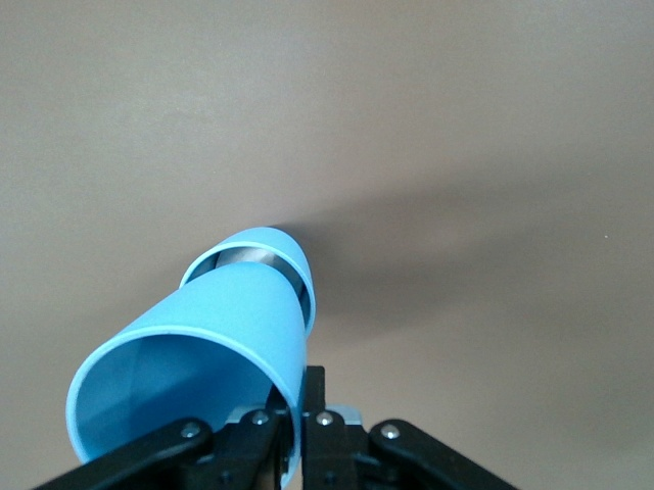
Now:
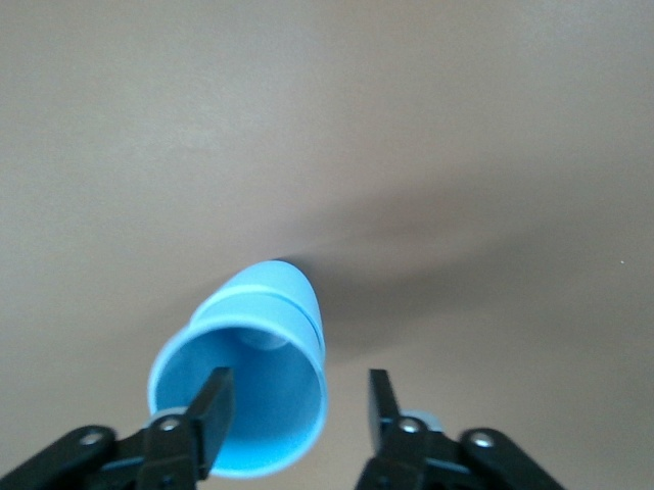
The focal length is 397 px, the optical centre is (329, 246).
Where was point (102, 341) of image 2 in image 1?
[95, 307]
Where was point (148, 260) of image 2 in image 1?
[142, 226]
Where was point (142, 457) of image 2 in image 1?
on the gripper
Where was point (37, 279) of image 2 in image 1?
[29, 243]
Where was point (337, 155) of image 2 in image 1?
[332, 124]
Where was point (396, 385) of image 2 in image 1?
[386, 354]
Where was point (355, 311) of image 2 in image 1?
[346, 280]
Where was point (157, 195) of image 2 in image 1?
[152, 160]
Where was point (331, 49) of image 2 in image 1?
[328, 17]
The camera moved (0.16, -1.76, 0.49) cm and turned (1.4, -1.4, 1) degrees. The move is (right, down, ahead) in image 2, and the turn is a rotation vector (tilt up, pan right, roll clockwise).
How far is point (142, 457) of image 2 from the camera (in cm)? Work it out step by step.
Match in image 1: it moves with the camera, so can't triangulate
Depth ~ 10.4 cm
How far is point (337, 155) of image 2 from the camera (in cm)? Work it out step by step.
Match in image 1: (332, 124)
Lens distortion: small
Without the rotation = (332, 124) rotated by (-1.4, 1.4, -1) degrees = (340, 134)
Shift in y = 134 - 155 = -21 px
Pixels from centre = 134 - 246 = -112 px
Depth = (focal length * move down - pixels from centre * move ahead) / shift = (397 * (-1.76) - (-112) * 0.49) / (-21) = (-698.72 - (-54.88)) / (-21) = -643.84 / (-21) = 30.7 cm
